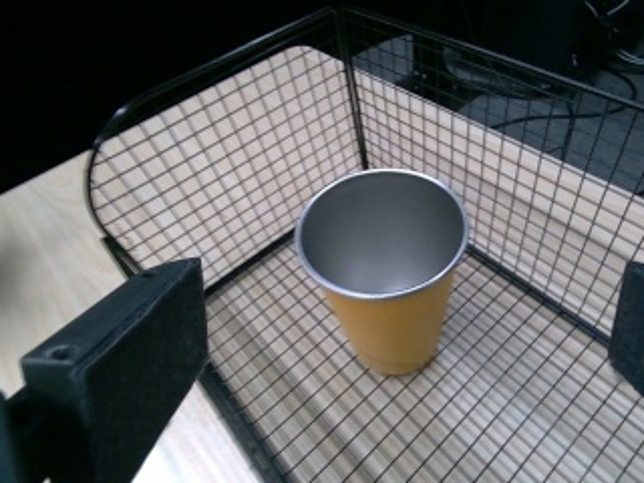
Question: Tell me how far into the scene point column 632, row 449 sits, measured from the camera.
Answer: roughly 23.0 cm

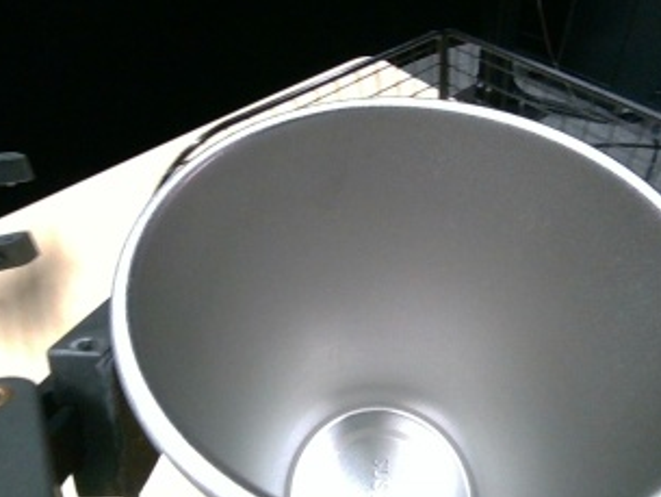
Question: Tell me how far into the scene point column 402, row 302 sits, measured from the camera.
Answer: roughly 10.9 cm

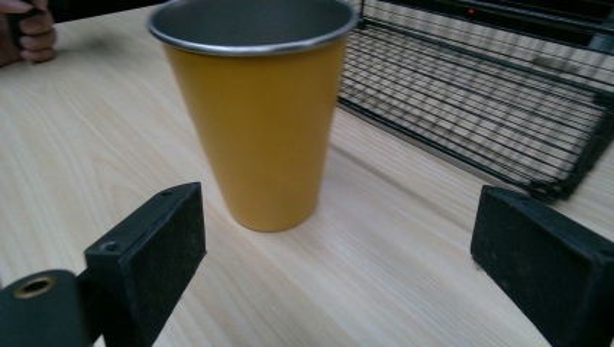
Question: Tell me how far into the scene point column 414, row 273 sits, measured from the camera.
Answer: roughly 16.8 cm

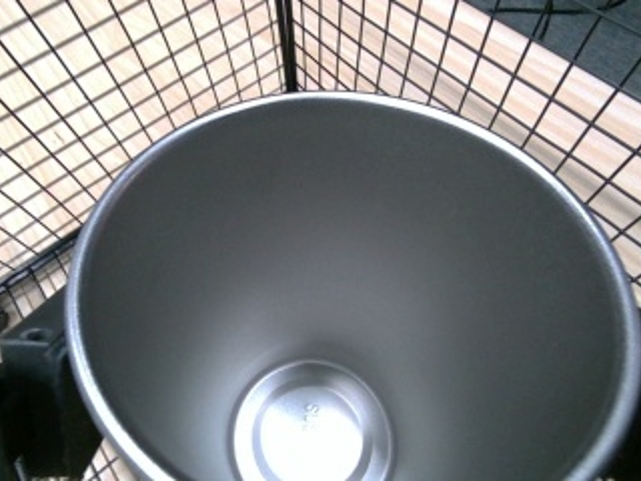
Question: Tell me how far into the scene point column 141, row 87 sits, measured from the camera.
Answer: roughly 26.2 cm

